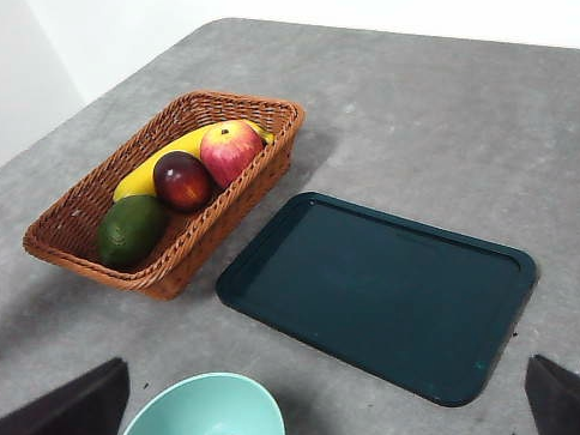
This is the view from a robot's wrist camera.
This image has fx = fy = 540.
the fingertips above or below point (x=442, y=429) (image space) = Above
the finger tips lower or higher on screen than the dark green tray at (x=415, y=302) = Lower
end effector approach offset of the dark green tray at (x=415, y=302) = 32 cm
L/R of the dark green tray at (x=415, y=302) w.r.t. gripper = Right
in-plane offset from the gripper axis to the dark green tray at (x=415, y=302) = Right by 8 cm, then down by 15 cm
